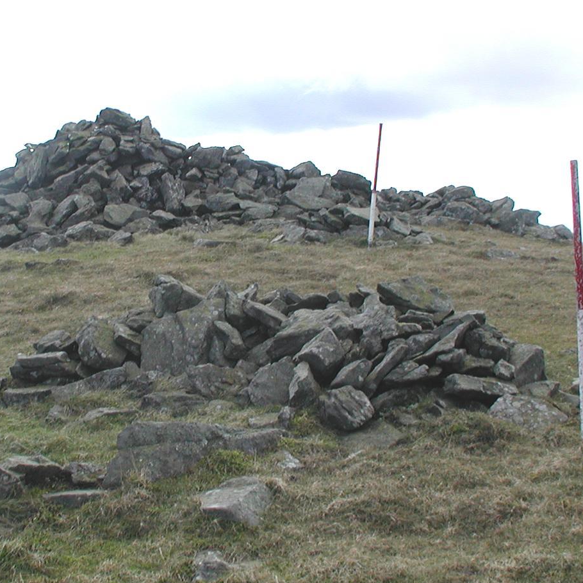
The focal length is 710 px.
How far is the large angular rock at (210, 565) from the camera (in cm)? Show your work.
Endpoints: (193, 565), (231, 565)
Actual size ≈ 28.9 cm
Apparent size = 231 - 193 = 38 px
Depth = focal length × actual size / apparent size = 710 × 28.9 / 38 = 540.0 cm
